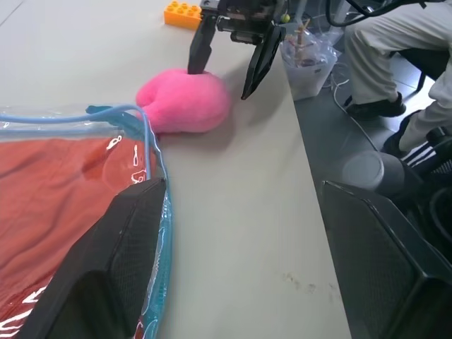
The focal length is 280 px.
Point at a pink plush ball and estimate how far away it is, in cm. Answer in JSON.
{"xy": [179, 102], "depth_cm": 24.9}
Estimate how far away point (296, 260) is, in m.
0.215
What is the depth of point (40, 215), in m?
0.201
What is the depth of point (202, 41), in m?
0.282
